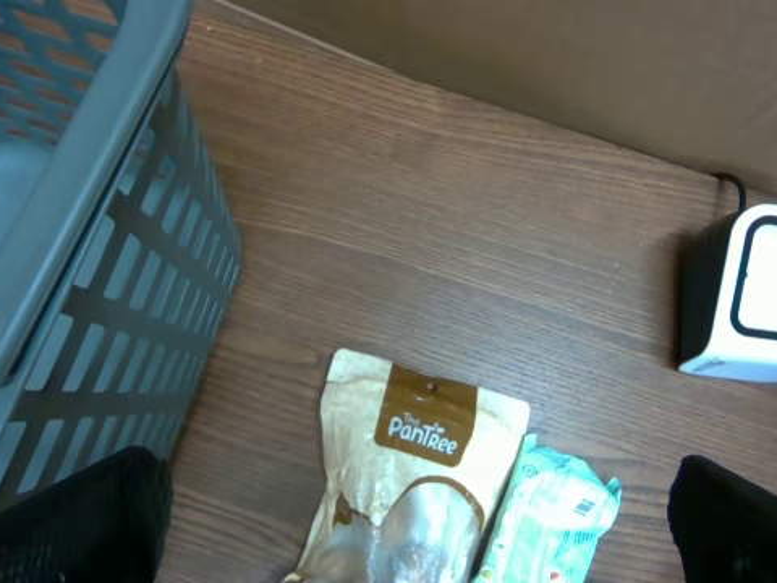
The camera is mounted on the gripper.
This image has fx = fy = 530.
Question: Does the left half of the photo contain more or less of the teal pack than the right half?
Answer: Less.

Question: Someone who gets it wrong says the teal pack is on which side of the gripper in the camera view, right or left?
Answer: Left.

